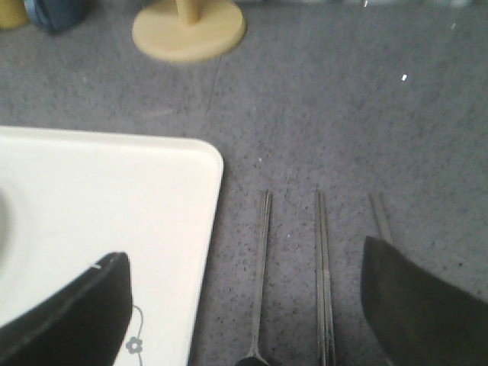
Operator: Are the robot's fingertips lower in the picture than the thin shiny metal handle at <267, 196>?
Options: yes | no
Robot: yes
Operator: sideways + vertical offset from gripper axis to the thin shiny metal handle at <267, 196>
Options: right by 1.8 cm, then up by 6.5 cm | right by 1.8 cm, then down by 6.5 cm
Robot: right by 1.8 cm, then down by 6.5 cm
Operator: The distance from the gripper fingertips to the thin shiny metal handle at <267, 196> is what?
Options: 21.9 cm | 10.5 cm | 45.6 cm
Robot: 21.9 cm
